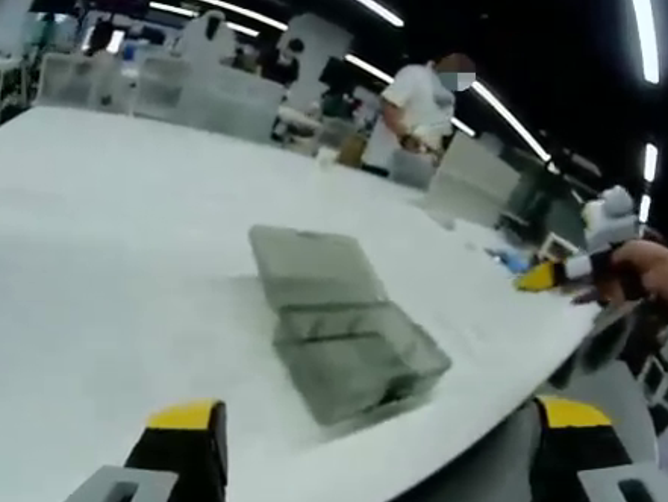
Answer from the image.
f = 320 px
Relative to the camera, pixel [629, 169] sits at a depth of 3376 mm.
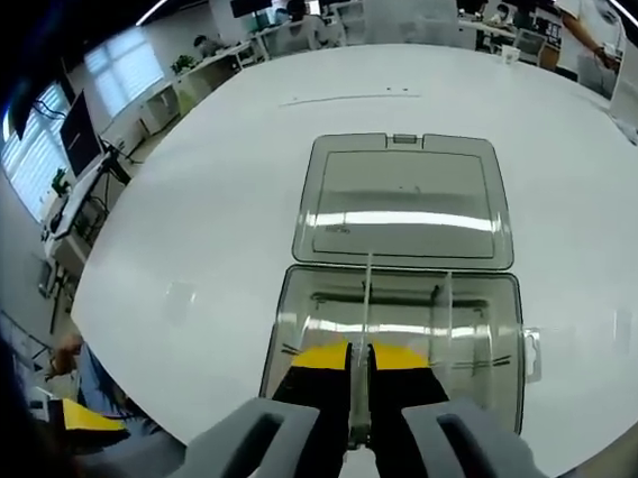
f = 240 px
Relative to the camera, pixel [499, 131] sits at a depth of 264 mm.
